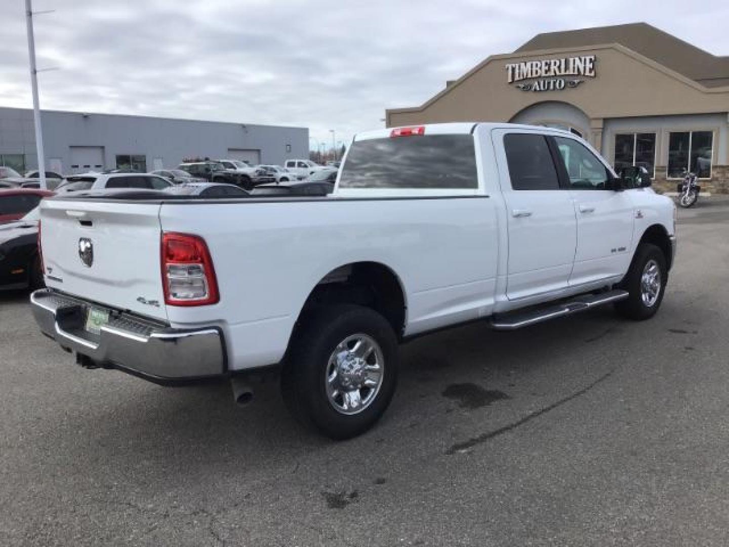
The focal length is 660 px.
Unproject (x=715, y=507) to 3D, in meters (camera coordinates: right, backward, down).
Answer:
(1.74, -3.28, 1.16)

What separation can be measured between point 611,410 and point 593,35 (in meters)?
40.3

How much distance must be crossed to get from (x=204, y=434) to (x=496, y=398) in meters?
2.10

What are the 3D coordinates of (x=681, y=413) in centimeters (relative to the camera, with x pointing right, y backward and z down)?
(216, -449, 95)

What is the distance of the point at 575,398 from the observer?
4.80 meters

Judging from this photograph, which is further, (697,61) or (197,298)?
(697,61)

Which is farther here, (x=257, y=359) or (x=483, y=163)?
(x=483, y=163)

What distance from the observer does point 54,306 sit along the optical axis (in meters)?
4.18

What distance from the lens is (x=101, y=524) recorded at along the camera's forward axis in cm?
321

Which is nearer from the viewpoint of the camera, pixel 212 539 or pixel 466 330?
pixel 212 539

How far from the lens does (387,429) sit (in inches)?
171

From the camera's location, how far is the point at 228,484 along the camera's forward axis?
362 centimetres

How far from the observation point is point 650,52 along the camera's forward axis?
37.9 meters

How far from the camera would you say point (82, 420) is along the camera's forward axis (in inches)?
180

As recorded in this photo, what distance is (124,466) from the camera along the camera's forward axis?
3.85 meters

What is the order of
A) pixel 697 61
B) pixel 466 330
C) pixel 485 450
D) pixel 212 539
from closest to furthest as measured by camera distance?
pixel 212 539, pixel 485 450, pixel 466 330, pixel 697 61

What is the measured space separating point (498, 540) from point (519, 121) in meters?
31.3

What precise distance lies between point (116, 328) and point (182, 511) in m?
1.04

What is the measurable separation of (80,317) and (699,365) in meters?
4.81

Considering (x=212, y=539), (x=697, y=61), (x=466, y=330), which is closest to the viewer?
(x=212, y=539)

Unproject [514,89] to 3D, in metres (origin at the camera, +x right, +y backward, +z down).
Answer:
(7.06, -30.98, -8.64)

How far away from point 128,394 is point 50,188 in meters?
22.1

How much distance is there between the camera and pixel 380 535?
3.10m
